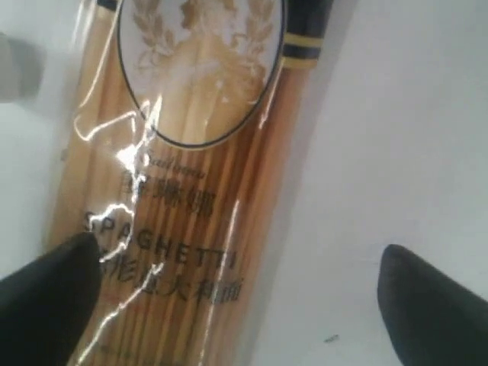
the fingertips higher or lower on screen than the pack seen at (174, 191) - Lower.
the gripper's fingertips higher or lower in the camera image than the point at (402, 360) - Higher.
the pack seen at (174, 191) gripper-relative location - 23 millimetres left, 18 millimetres up and 19 millimetres forward.
